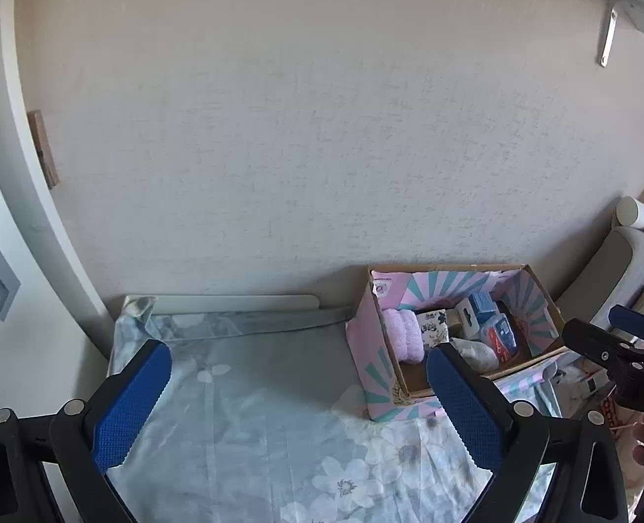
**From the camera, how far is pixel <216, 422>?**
About 307 millimetres.

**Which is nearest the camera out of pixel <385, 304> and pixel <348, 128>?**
Pixel <348, 128>.

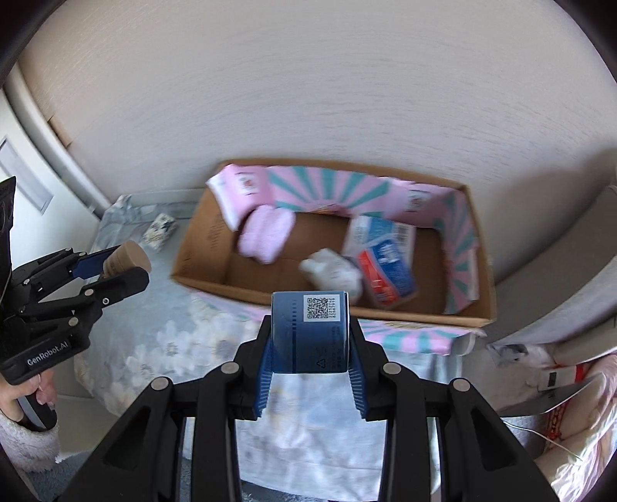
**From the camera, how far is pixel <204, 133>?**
About 257 millimetres.

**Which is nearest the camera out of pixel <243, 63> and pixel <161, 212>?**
Pixel <243, 63>.

